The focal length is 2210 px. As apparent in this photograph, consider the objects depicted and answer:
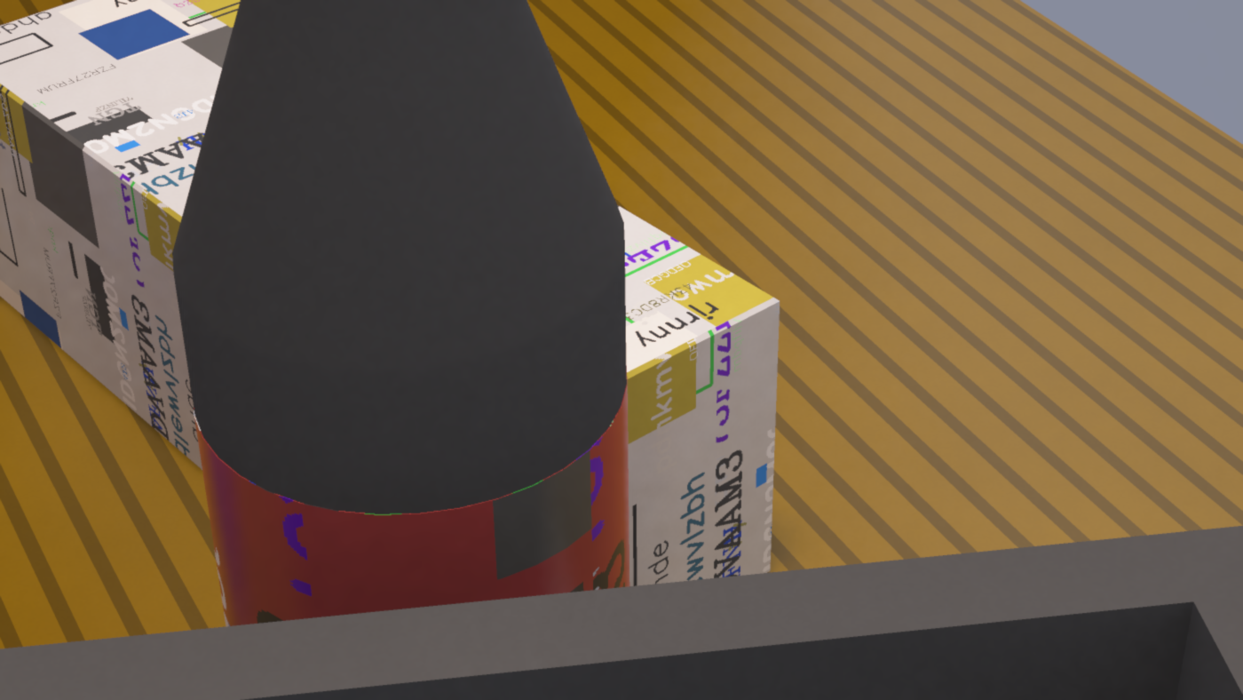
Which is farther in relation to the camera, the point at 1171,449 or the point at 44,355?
the point at 44,355

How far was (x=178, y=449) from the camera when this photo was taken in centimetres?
48.3

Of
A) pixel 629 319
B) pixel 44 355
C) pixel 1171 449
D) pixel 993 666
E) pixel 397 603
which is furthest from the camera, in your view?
pixel 44 355

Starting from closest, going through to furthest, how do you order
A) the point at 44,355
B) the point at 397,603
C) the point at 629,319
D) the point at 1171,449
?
1. the point at 397,603
2. the point at 629,319
3. the point at 1171,449
4. the point at 44,355

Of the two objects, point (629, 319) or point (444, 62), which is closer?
point (444, 62)

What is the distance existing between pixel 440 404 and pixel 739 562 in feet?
0.574

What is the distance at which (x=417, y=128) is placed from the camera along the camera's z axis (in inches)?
10.32

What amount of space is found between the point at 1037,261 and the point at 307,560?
0.969ft

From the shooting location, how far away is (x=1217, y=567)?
26.0 centimetres

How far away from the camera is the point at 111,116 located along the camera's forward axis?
47.0 cm

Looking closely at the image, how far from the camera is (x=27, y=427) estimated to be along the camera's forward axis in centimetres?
49.1

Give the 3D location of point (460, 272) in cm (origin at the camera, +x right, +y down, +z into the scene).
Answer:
(-2.0, -0.9, 26.8)

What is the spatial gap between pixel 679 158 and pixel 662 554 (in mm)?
189

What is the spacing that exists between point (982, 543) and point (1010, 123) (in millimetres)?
180

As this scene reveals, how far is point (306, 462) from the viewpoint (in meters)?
0.280

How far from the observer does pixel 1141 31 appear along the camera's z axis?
243.5cm

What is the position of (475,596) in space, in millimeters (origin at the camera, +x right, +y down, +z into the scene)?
(-19, 33, 292)

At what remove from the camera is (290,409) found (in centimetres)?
27.6

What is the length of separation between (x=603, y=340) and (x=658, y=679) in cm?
5.4

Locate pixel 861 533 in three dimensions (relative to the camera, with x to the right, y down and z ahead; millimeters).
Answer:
(50, 38, 458)

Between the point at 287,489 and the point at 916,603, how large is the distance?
0.273 ft

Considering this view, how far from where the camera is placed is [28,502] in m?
0.469
